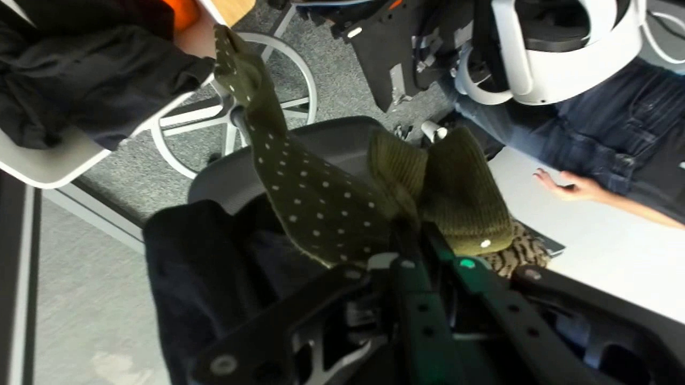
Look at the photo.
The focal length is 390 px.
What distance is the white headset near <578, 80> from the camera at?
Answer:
19 inches
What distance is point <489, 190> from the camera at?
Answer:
7 inches
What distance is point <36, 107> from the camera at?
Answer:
18 inches
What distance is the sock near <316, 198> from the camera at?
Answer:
7 inches
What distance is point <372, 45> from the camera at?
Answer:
22 inches
